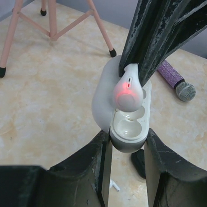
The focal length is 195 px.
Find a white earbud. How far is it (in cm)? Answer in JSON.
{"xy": [129, 87], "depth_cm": 9.8}
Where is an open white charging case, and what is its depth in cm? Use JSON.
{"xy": [130, 128], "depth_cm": 11.9}
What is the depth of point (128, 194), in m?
0.37
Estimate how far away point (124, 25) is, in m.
0.79
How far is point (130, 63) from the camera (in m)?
0.10
